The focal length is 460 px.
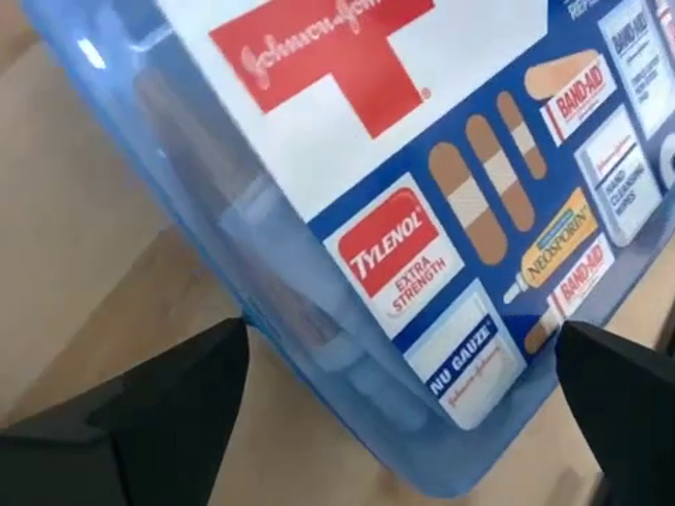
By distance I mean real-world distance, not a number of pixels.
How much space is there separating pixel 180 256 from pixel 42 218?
2.8 centimetres

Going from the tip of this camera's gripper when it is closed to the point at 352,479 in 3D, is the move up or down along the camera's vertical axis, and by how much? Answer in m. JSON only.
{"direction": "down", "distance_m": 0.042}

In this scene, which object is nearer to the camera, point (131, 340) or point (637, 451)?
point (637, 451)

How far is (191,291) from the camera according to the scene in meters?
0.11

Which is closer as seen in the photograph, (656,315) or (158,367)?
(158,367)

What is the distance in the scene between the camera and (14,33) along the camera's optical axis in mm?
93

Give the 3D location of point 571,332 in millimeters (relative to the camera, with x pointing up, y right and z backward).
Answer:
(-17, 51, -95)

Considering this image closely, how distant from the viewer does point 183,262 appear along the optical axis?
0.11 meters

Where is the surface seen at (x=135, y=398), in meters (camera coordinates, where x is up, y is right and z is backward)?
(-0.021, -0.030, -0.068)

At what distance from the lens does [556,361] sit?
108 mm

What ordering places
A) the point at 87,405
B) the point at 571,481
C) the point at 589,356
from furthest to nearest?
1. the point at 571,481
2. the point at 589,356
3. the point at 87,405

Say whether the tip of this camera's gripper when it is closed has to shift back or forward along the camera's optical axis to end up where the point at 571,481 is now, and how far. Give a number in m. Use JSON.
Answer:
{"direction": "forward", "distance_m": 0.051}

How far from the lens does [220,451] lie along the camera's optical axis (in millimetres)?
91

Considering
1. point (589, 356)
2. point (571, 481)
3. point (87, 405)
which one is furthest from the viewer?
point (571, 481)

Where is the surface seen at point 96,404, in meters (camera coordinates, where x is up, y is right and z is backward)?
(-0.022, -0.034, -0.066)

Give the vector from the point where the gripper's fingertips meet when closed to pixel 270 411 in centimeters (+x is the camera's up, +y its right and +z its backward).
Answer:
(-1.9, -3.2, -0.6)

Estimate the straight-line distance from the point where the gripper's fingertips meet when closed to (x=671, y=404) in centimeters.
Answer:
5.5

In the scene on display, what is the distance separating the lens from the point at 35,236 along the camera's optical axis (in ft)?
0.31

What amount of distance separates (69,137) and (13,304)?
0.117 ft

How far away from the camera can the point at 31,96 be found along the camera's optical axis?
9.4 centimetres

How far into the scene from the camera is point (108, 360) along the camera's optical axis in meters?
0.10

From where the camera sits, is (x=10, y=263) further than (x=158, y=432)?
Yes

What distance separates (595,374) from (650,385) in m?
0.01

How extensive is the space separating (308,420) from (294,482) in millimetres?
16

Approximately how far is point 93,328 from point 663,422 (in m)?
0.11

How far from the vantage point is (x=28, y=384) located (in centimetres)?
9.5
